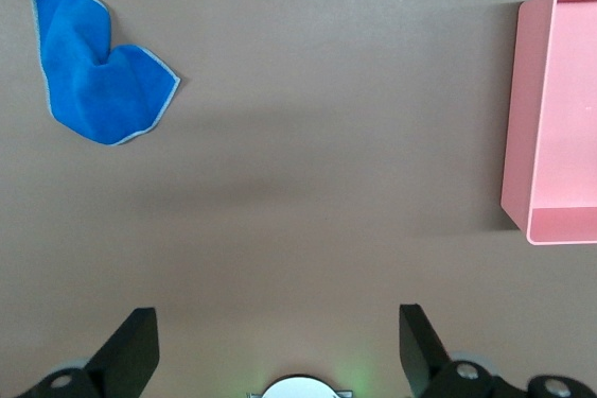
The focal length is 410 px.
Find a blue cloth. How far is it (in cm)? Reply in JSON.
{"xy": [110, 96], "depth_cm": 55.5}
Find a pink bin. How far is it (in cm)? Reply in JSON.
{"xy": [575, 149], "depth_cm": 60.5}
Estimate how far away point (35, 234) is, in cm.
65.6
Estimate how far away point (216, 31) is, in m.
0.568
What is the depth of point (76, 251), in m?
0.663
